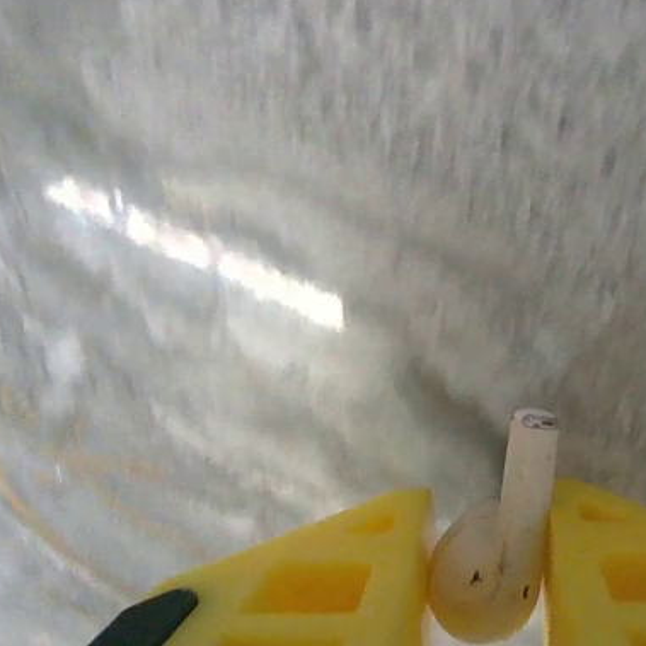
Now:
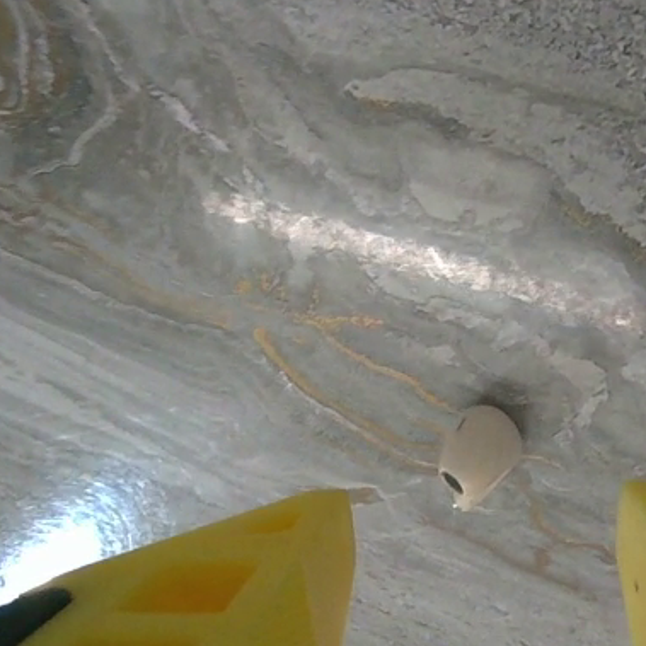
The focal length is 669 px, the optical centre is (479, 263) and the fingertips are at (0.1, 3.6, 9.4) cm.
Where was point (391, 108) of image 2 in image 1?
[215, 223]
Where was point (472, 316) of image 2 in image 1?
[285, 484]
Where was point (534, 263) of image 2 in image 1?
[371, 438]
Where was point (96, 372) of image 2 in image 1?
out of view
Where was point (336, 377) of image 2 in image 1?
[93, 531]
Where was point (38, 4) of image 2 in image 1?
out of view
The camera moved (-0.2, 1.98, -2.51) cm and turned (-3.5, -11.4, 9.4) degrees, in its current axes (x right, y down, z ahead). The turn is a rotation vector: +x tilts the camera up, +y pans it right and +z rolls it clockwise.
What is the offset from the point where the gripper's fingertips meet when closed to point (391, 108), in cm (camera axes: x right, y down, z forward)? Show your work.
Same point in image 1: (215, 223)
Lens distortion: small
With the camera's turn undone = (215, 223) rotated by (3.5, 11.4, -9.4) degrees = (352, 216)
Shift in y = 216 - 108 = 108 px
Pixels from centre = 216 - 263 = -47 px
Depth = (focal length * move down - pixels from centre * move ahead) / shift = (669 * 1.98 - (-47) * (-2.51)) / 108 = (1324.62 - 117.97) / 108 = 1206.65 / 108 = 11.2 cm
Right of the camera = (x - centre x) * depth / focal length = (391 - 479) * 11.2 / 669 = -1.5 cm
Down from the camera = (y - centre y) * depth / focal length = (108 - 263) * 11.2 / 669 = -2.6 cm
Offset = (right, down, depth) - fingertips = (-1.5, -2.6, 11.2) - (0.1, 3.6, 9.4) = (-1.6, -6.2, 1.8) cm
Between the fingers? no
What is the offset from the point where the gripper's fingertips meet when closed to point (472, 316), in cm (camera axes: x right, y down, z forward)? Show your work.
Same point in image 1: (285, 484)
Lens distortion: small
With the camera's turn undone = (285, 484) rotated by (3.5, 11.4, -9.4) degrees = (458, 450)
Shift in y = 450 - 316 = 134 px
Pixels from centre = 450 - 263 = 187 px
Depth = (focal length * move down - pixels from centre * move ahead) / shift = (669 * 1.98 - 187 * (-2.51)) / 134 = (1324.62 - (-469.37)) / 134 = 1793.99 / 134 = 13.4 cm
Right of the camera = (x - centre x) * depth / focal length = (472 - 479) * 13.4 / 669 = -0.1 cm
Down from the camera = (y - centre y) * depth / focal length = (316 - 263) * 13.4 / 669 = 1.1 cm
Offset = (right, down, depth) - fingertips = (-0.1, 1.1, 13.4) - (0.1, 3.6, 9.4) = (-0.2, -2.5, 4.0) cm
Between the fingers? no
